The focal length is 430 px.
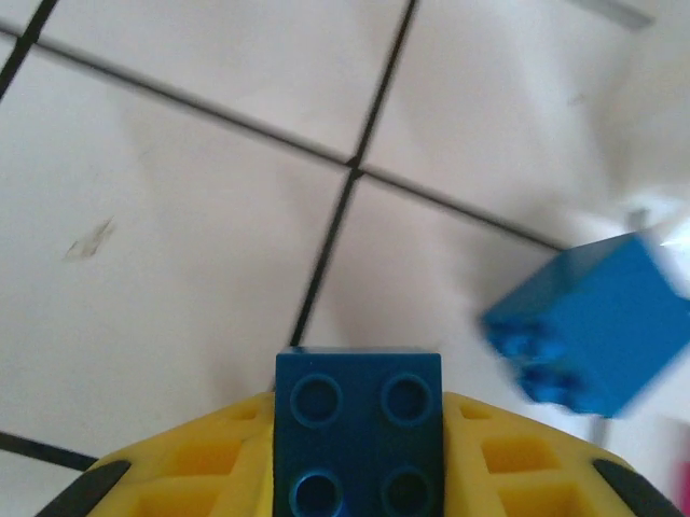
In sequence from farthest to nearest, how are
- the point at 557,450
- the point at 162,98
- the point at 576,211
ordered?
the point at 576,211, the point at 162,98, the point at 557,450

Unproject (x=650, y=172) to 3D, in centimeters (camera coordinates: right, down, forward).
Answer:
(10.9, -3.1, 15.0)

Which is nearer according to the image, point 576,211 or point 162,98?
point 162,98

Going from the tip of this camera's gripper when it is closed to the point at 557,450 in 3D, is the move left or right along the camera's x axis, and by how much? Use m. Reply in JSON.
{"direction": "right", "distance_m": 0.033}

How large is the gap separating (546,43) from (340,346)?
5.19 inches

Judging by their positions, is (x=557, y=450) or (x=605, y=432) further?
(x=605, y=432)

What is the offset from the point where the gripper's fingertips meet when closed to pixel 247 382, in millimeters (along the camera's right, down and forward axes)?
(-28, -1, 23)

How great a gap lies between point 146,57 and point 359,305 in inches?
3.82

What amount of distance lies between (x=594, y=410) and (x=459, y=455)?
2.24 inches

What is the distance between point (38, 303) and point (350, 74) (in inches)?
4.40

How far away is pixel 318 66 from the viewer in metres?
0.135

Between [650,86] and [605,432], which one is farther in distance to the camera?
[650,86]

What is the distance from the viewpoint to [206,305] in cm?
11.8

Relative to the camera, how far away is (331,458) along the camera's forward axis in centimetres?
8.0

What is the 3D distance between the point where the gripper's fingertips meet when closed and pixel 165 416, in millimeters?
51

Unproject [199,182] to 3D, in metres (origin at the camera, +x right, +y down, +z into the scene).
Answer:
(-0.041, -0.023, 0.123)

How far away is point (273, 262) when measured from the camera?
123 millimetres

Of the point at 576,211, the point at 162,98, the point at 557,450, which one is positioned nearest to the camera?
the point at 557,450

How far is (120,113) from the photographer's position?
121 millimetres

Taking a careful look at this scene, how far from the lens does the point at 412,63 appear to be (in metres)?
0.142

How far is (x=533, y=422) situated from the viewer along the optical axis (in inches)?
2.96

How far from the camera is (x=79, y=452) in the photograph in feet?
0.348

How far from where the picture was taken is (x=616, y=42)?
160 millimetres

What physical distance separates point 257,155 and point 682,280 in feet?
0.497

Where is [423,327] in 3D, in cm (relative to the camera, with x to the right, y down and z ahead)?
(2.4, 2.0, 12.8)

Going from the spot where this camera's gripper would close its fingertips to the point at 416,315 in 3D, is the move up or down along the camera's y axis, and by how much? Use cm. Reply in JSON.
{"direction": "up", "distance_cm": 1.8}
